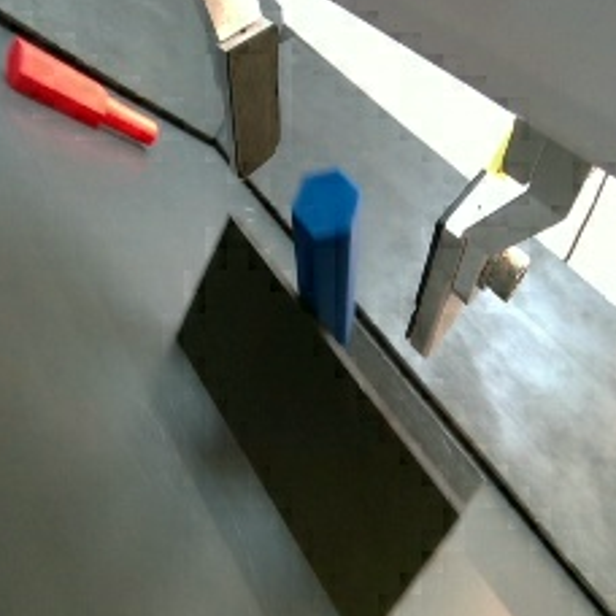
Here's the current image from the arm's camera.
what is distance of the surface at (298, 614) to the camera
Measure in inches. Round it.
5 in

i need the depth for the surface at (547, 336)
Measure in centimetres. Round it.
38 cm

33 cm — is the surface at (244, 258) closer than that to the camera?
yes

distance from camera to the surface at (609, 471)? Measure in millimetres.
328 mm

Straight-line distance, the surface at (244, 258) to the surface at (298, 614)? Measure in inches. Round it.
4 in

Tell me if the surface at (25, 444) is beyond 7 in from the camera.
no

